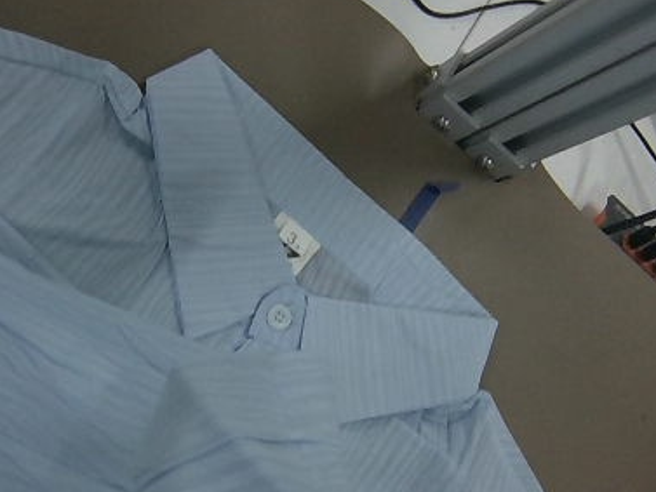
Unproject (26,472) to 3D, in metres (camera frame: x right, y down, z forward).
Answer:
(-0.115, 0.087, 0.298)

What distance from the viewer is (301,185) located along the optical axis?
1.290 ft

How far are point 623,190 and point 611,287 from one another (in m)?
0.197

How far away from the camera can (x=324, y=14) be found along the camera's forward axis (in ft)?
1.392

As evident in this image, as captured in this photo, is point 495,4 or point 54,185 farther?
point 495,4

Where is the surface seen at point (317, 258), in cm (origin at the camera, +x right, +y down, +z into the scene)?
(-0.5, 0.6, 38.9)

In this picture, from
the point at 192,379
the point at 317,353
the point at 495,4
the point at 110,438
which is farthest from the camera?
the point at 495,4

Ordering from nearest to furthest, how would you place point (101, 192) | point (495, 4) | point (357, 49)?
point (101, 192) < point (357, 49) < point (495, 4)

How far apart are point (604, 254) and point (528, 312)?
0.070 metres

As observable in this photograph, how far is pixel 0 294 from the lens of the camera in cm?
31.3

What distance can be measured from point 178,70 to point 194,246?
0.268 feet

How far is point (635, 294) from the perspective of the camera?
1.602 feet

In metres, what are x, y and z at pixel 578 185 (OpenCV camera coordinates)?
(0.186, -0.045, 0.630)

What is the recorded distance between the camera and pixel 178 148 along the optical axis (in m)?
0.361

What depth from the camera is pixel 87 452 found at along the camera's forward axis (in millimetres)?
312

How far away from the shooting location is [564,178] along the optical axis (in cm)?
62.5

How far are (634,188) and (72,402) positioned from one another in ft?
1.626

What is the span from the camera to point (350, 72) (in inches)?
16.66

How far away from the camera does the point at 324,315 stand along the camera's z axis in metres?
0.383

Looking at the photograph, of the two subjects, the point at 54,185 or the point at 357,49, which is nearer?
the point at 54,185

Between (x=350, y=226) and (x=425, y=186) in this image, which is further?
(x=425, y=186)

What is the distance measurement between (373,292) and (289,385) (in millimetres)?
188

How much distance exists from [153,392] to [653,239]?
41.4 centimetres
